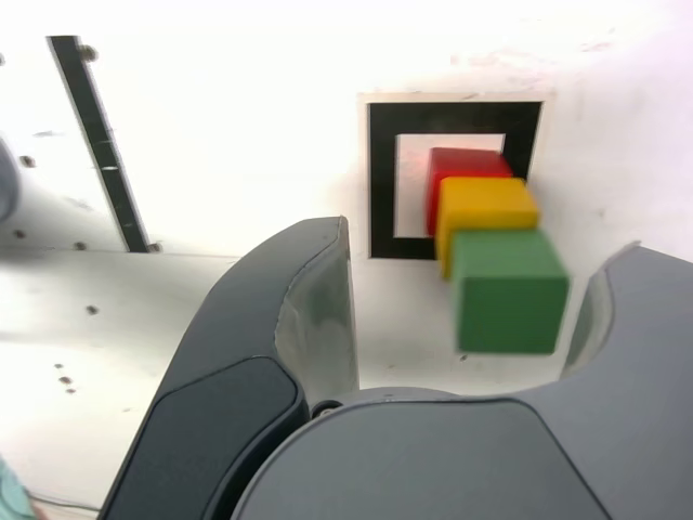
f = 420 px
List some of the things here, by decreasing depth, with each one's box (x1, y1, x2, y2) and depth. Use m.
1. red cube: [426, 147, 512, 236], 0.236 m
2. yellow cube: [435, 178, 539, 278], 0.192 m
3. green cube: [452, 230, 570, 354], 0.158 m

